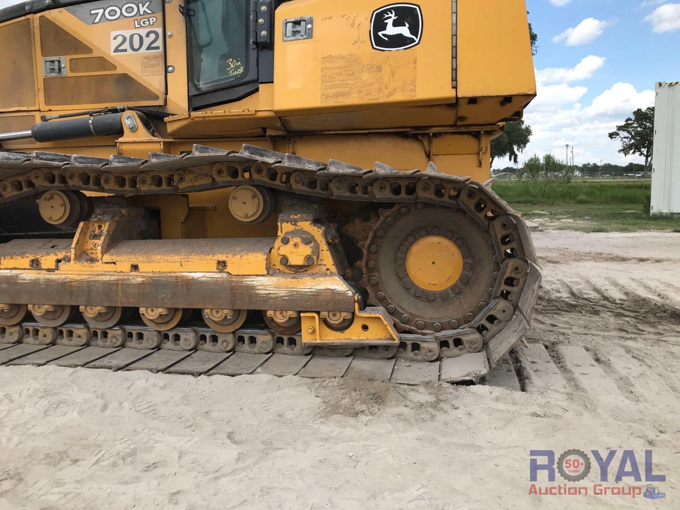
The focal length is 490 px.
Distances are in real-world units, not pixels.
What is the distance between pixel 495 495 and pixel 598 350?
246cm

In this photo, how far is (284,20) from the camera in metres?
3.66

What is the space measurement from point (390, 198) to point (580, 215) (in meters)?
16.1

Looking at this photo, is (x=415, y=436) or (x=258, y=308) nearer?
(x=415, y=436)

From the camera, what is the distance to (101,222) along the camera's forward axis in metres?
4.04

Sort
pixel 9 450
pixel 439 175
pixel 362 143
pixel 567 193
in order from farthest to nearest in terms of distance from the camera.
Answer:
pixel 567 193 → pixel 362 143 → pixel 439 175 → pixel 9 450

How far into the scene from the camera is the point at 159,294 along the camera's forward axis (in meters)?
3.81

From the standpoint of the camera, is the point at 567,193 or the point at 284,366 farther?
the point at 567,193

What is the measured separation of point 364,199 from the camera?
3.60 metres

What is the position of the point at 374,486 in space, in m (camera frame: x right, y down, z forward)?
(0.16, 1.05, 2.23)

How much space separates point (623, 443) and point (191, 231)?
359 centimetres

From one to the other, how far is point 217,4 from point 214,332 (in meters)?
2.70

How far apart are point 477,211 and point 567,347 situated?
5.20 ft

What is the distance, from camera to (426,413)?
114 inches

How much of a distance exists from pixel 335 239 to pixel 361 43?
1.44m

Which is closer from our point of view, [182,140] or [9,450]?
[9,450]

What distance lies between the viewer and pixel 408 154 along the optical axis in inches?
157

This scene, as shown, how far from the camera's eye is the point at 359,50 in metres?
3.53

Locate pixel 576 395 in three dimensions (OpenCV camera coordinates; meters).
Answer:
(1.52, 0.90, 3.16)

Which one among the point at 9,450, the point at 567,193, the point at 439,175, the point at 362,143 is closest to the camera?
the point at 9,450

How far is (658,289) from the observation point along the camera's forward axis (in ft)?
21.2

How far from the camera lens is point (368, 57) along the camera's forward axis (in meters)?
3.51

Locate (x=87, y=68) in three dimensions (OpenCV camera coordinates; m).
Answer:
(-2.33, -1.73, 4.55)
